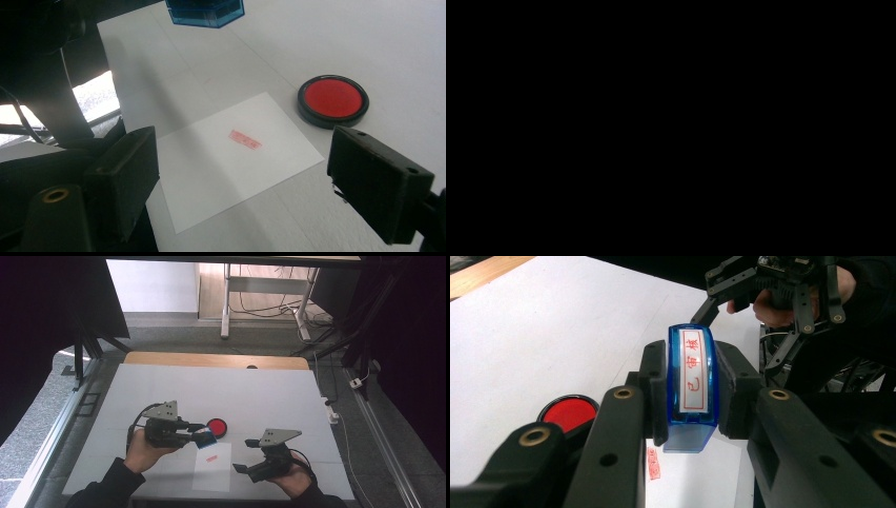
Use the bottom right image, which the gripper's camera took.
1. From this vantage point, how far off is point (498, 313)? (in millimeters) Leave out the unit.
360
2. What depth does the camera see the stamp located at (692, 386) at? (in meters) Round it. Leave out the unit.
0.10
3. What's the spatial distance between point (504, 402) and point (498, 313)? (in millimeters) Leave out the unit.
184
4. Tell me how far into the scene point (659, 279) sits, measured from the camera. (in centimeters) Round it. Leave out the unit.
51
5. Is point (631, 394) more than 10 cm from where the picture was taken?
No
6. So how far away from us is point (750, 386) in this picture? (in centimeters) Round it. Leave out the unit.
8
